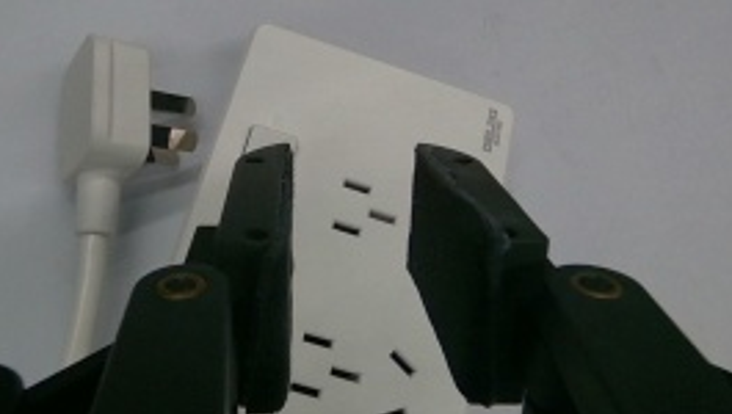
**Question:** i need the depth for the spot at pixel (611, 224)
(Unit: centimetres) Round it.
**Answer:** 22

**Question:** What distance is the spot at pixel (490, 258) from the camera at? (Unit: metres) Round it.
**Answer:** 0.08

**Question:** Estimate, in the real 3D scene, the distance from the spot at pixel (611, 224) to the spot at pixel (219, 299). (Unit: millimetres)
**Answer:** 180

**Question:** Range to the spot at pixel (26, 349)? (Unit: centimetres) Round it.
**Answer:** 16

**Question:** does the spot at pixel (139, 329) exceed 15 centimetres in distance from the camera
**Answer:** no

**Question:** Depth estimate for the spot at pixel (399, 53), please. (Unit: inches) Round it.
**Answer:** 8

